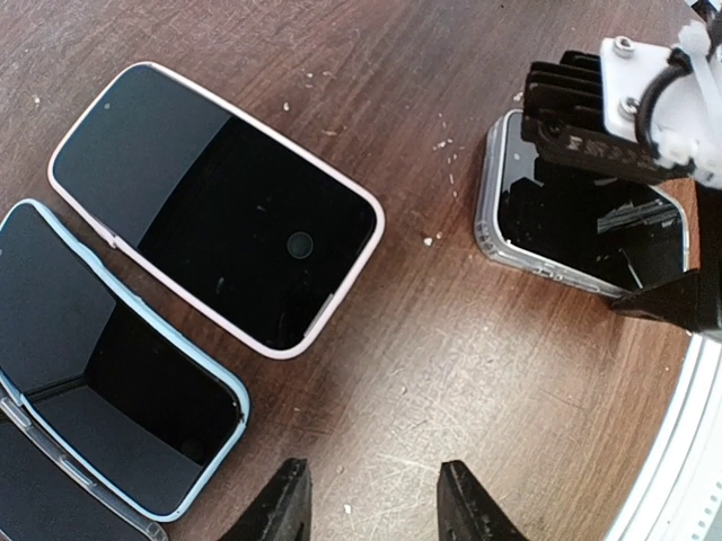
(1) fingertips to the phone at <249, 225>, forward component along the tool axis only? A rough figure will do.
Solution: 0.07 m
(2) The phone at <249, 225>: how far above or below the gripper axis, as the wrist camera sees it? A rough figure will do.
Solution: 0.05 m up
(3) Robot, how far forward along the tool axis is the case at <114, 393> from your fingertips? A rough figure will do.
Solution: 0.03 m
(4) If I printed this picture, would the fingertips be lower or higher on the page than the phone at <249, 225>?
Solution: lower
